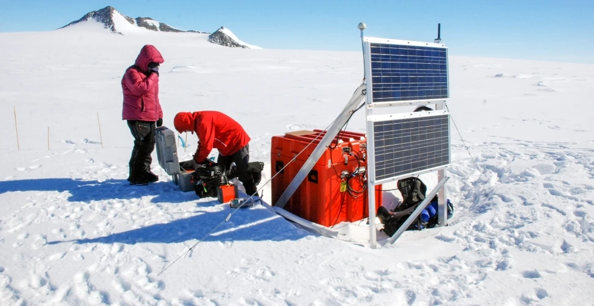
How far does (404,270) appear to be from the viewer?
3.73m

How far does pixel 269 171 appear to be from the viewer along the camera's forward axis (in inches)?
282

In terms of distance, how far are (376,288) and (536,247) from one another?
5.72ft

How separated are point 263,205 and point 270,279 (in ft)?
6.18

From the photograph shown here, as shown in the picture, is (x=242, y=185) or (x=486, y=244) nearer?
(x=486, y=244)

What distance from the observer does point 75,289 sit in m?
3.48

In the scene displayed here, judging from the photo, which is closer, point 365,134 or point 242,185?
point 365,134

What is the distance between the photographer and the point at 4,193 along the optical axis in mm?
5867

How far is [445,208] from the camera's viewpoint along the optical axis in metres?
5.21

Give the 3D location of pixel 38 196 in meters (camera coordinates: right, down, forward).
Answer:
(-3.46, 0.58, 5.72)

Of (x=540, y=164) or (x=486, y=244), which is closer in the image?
(x=486, y=244)

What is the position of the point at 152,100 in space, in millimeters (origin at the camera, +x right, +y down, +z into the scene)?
(-2057, -752, 6055)

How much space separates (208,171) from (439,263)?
10.1ft

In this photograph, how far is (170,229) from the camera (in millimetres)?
4633

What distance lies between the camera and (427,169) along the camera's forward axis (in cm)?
486

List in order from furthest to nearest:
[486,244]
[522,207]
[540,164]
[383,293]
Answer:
[540,164] → [522,207] → [486,244] → [383,293]

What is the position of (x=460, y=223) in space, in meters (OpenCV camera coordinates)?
(1.86, 0.80, 4.84)

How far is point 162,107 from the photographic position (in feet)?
49.6

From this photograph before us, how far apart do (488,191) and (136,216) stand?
463 cm

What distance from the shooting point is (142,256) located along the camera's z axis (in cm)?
402

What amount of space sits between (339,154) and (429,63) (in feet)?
4.77

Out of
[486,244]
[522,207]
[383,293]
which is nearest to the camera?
[383,293]

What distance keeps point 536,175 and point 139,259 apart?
17.7 ft
